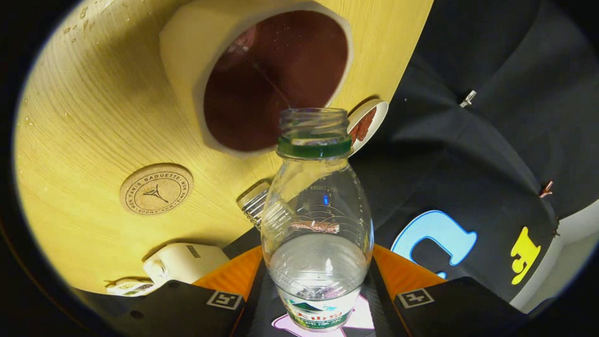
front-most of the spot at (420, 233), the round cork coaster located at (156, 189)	The round cork coaster located at (156, 189)
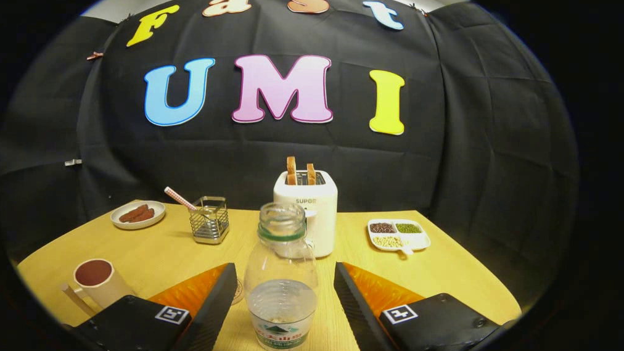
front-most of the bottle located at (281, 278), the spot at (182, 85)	The bottle located at (281, 278)
